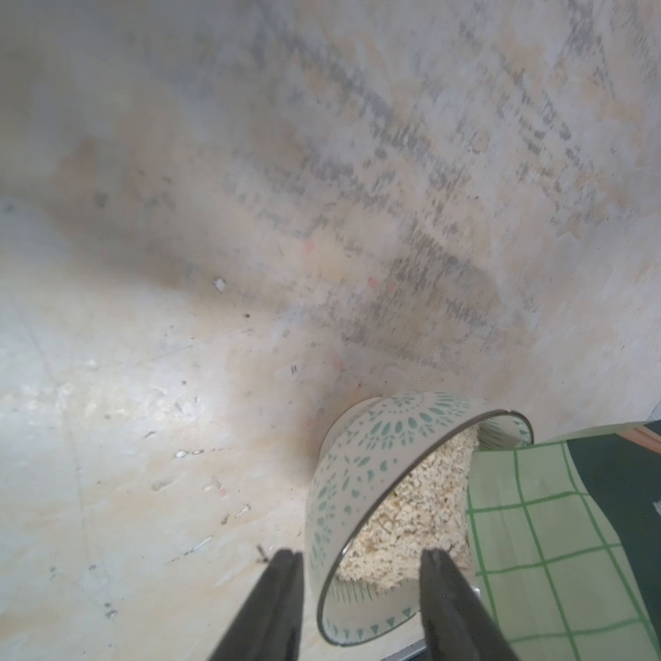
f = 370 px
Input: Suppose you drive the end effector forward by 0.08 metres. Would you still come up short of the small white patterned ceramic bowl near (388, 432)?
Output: no
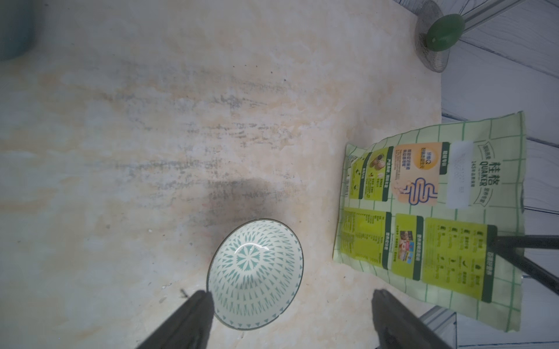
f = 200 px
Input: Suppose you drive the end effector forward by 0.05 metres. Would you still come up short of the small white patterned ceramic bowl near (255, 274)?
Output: yes
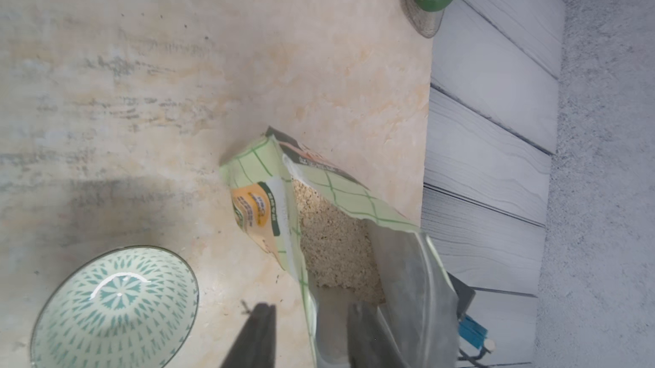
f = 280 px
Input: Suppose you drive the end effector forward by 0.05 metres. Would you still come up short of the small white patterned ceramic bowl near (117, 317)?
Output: yes
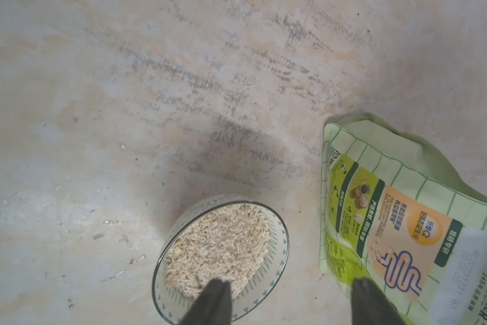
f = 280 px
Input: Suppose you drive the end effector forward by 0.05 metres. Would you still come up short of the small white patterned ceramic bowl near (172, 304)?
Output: yes
